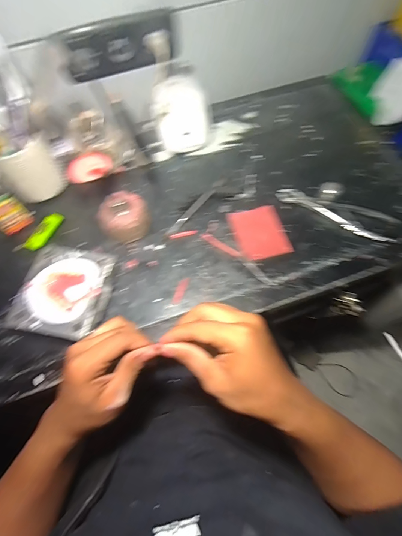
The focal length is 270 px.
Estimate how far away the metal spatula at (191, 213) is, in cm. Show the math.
Edges: (212, 189), (166, 236)
Real size ≈ 11.9 cm
Size in the image = √((212 - 166)² + (236 - 189)²) = 66 px
Depth = focal length × real size / size in the image = 270 × 11.9 / 66 = 48.7 cm
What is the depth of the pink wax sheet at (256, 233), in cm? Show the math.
Edges: (250, 209), (270, 258)
Real size ≈ 9.1 cm
Size in the image = √((270 - 250)² + (258 - 209)²) = 53 px
Depth = focal length × real size / size in the image = 270 × 9.1 / 53 = 46.4 cm
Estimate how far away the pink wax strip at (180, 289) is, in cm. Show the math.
Edges: (185, 278), (174, 304)
Real size ≈ 4.6 cm
Size in the image = √((185 - 174)² + (304 - 278)²) = 28 px
Depth = focal length × real size / size in the image = 270 × 4.6 / 28 = 44.4 cm
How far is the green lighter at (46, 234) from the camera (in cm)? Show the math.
Edges: (58, 213), (29, 250)
Real size ≈ 8.4 cm
Size in the image = √((58 - 29)² + (250 - 213)²) = 47 px
Depth = focal length × real size / size in the image = 270 × 8.4 / 47 = 48.3 cm
